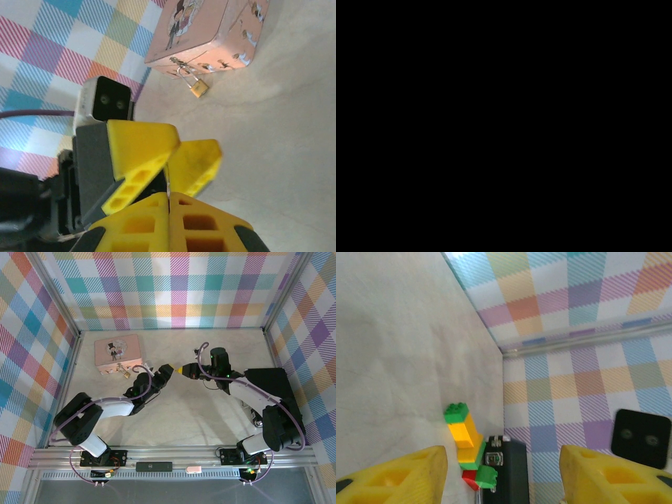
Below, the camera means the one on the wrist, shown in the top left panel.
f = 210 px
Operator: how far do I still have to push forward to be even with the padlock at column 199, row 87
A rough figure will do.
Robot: 0.33 metres.
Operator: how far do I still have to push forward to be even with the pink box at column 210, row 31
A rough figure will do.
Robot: 0.28 metres.
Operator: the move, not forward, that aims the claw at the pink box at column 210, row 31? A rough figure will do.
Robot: 0.06 metres right; 0.06 metres up.
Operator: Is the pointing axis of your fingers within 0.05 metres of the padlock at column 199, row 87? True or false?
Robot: False.
